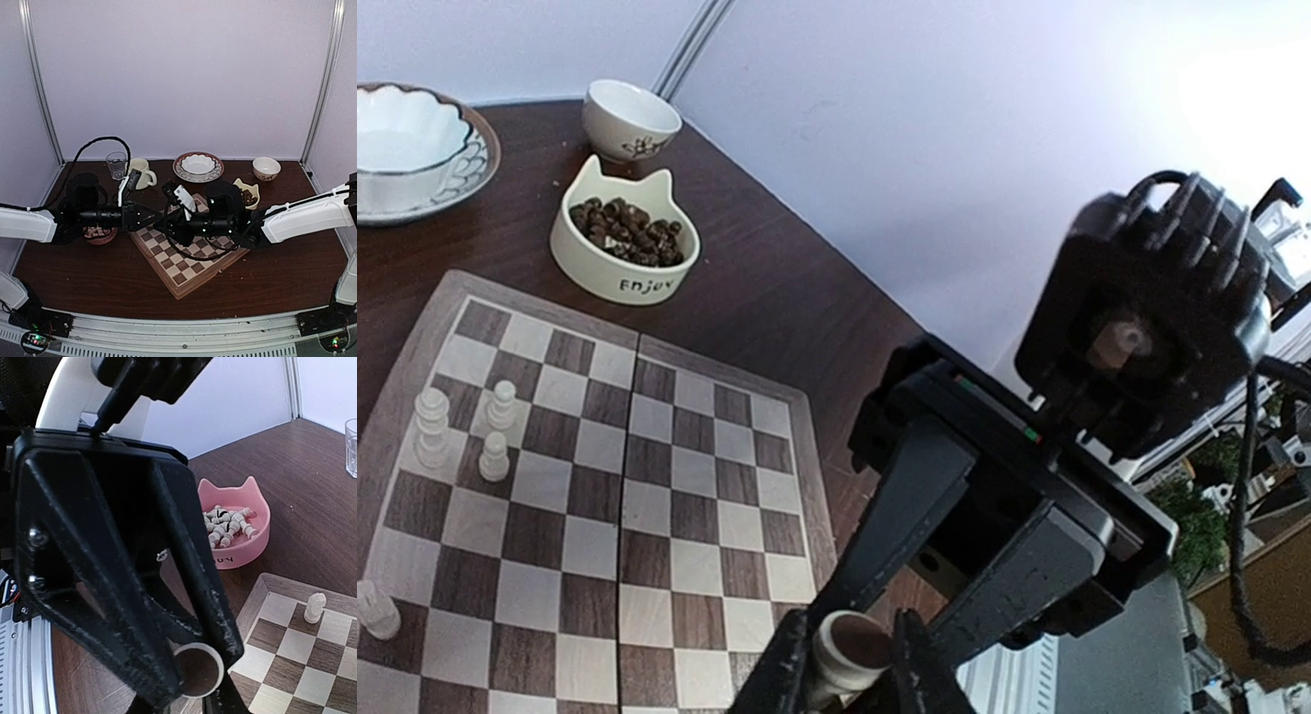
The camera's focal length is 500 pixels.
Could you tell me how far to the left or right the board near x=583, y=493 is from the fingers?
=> Left by 14.0cm
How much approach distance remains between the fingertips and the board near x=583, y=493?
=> 12.0cm
